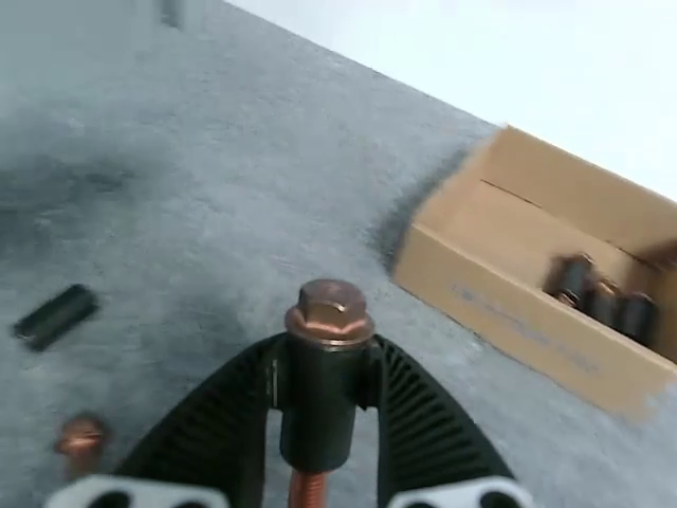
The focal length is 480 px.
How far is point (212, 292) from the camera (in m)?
0.26
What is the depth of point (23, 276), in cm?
25.0
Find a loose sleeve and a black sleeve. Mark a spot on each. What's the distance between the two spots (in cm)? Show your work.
Loose sleeve: pixel (55, 314), depth ≈ 22.5 cm
Black sleeve: pixel (321, 418), depth ≈ 11.8 cm
Gap in the image plane ≈ 13.2 cm
Depth gap = 22.5 - 11.8 = 10.7 cm
Straight-line distance = sqrt(gap in the image plane^2 + depth gap^2) = sqrt(13.2^2 + 10.7^2) = 17.0 cm
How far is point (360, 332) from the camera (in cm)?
11.6
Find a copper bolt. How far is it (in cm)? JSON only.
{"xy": [331, 309], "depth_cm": 11.4}
